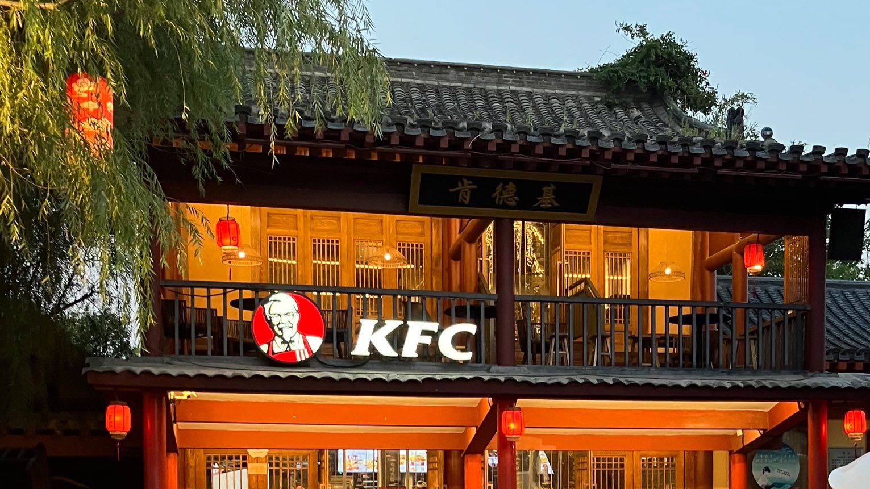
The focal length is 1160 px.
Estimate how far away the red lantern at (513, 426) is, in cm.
1293.0
